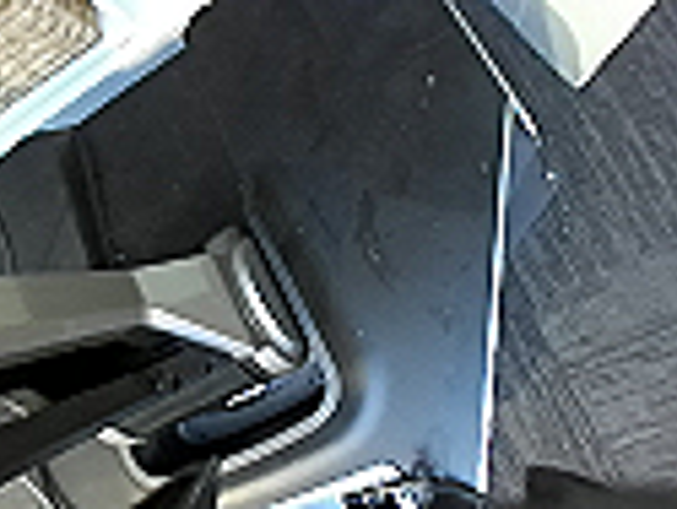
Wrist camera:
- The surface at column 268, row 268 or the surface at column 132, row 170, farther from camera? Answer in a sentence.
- Out of the surface at column 268, row 268 and the surface at column 132, row 170, the one further from the camera is the surface at column 132, row 170.
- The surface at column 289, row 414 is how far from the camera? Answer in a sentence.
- From the lens, the surface at column 289, row 414 is about 42.5 cm away.
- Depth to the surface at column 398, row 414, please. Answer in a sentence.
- The image puts the surface at column 398, row 414 at a depth of 38.5 cm.
